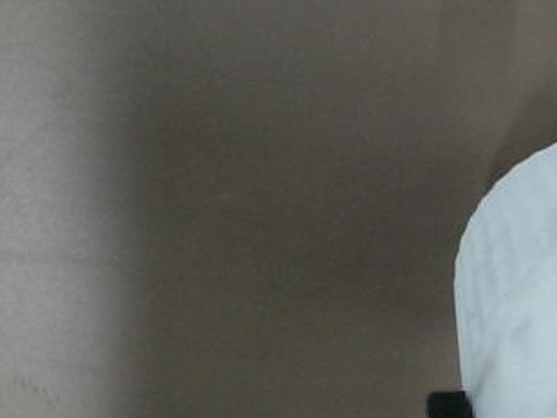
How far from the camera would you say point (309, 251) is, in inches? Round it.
about 9 inches

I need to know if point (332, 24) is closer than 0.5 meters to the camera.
yes

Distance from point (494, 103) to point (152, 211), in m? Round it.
about 0.09 meters

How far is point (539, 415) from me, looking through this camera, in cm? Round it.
about 12 centimeters

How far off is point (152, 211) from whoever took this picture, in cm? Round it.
about 23 centimeters

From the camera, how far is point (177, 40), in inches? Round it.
about 8 inches

